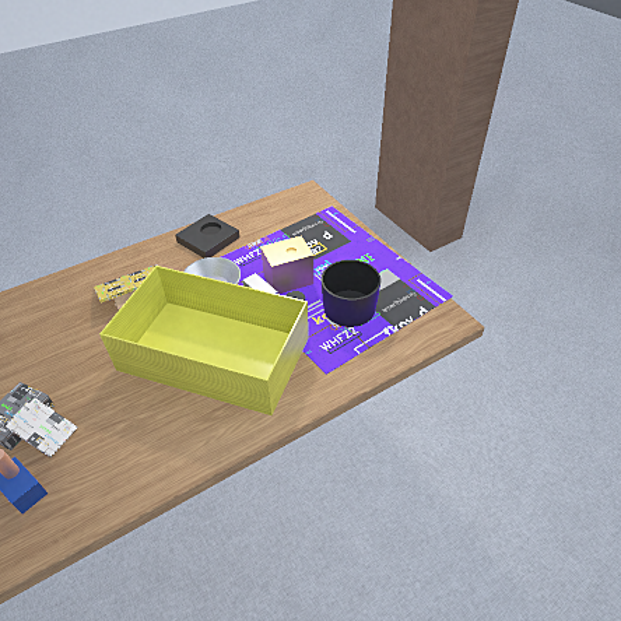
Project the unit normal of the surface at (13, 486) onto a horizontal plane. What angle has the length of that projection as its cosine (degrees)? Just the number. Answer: 89
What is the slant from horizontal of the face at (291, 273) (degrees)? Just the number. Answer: 90
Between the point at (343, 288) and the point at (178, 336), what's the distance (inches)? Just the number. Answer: 12.8
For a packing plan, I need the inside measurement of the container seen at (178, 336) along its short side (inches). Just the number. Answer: 6.7
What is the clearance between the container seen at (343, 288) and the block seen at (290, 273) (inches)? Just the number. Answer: 1.6
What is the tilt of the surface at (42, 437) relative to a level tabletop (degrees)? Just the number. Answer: 26
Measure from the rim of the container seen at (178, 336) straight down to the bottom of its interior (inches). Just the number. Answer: 3.6
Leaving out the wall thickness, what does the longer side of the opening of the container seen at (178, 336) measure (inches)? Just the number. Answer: 11.2
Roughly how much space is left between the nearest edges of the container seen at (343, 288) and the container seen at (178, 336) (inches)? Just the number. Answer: 2.1
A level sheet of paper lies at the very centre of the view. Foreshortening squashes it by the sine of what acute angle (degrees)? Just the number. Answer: 45
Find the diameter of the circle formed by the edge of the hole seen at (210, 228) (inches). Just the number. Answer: 1.8
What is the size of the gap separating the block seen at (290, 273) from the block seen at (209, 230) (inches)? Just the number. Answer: 5.0
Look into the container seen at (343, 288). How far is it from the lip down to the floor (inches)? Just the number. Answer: 2.8
